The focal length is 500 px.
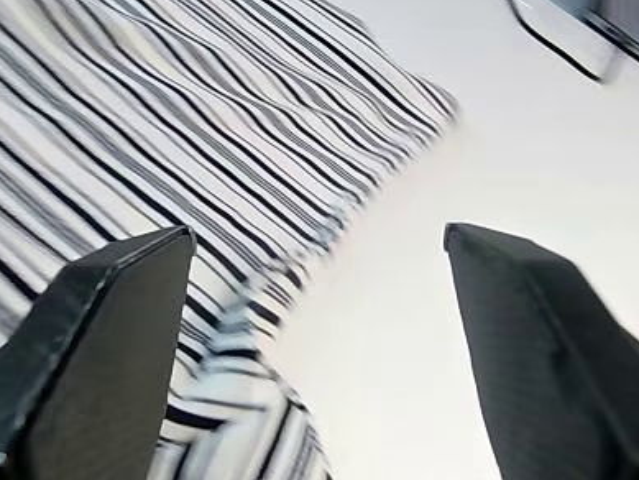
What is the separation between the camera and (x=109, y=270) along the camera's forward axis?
73 mm

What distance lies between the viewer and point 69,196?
0.180 m

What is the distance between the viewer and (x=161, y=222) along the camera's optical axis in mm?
191

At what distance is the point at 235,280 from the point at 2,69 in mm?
127

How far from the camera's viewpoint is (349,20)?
0.336 metres

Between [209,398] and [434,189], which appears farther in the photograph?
[434,189]

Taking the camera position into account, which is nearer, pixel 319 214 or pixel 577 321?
pixel 577 321

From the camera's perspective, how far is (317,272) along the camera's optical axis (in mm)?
210

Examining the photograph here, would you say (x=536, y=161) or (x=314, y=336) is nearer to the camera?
(x=314, y=336)

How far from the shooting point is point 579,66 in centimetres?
47.6

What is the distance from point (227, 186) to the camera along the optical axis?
0.214 m

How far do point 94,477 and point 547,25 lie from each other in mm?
578

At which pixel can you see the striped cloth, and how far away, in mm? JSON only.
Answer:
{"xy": [0, 32], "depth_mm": 207}

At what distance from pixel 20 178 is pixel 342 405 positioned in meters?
0.139

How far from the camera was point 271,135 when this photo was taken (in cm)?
24.3

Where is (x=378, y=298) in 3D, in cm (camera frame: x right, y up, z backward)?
(2.5, -2.5, -21.6)

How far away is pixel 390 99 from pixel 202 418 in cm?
21.9

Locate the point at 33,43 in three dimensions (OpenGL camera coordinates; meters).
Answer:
(-0.123, 0.084, -0.211)
